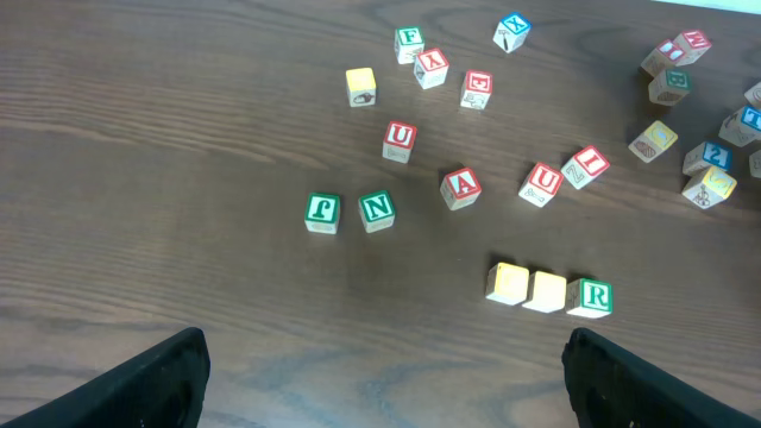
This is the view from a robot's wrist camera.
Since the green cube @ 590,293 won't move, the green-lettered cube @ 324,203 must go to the right in the image to meet it.
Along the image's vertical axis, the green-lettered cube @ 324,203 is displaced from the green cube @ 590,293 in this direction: up.
